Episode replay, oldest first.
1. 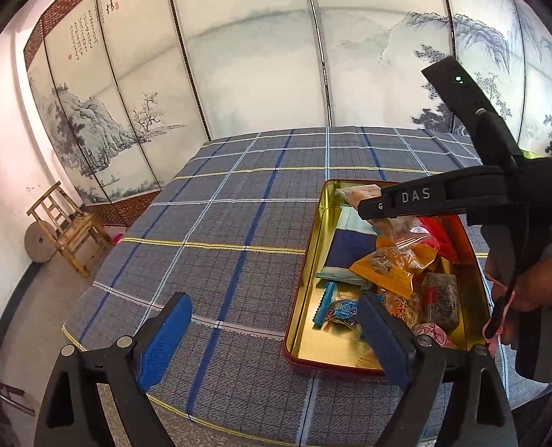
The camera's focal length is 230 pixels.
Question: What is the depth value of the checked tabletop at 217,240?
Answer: 31.8 cm

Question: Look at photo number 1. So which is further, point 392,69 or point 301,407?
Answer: Point 392,69

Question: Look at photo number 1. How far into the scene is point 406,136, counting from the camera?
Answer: 52.3 cm

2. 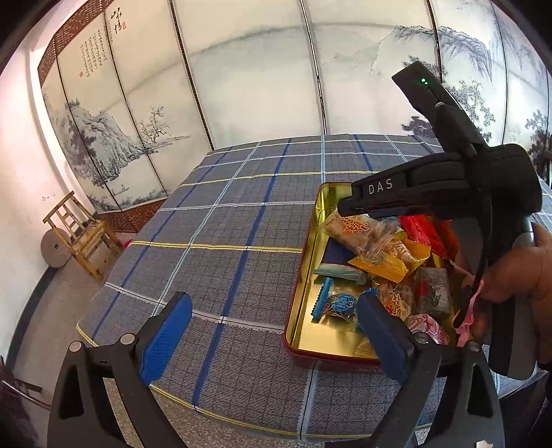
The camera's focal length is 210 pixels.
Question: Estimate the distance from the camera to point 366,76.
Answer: 55.1 cm

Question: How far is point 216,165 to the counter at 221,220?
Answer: 28.9 cm

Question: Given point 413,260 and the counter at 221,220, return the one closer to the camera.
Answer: Point 413,260

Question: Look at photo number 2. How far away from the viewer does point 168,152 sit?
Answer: 97.1 cm

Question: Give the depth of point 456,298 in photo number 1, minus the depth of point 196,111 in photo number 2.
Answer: -61.3 cm

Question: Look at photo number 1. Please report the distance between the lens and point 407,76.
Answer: 56.1 cm

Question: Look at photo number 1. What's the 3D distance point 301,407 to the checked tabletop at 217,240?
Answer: 24.3 cm

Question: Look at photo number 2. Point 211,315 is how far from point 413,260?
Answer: 22.4 cm

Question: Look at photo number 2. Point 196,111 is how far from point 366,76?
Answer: 70.3 cm

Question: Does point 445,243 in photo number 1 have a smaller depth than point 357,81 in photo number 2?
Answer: Yes

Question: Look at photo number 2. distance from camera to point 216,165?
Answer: 57.9 cm

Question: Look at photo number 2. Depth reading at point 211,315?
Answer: 22.3 cm

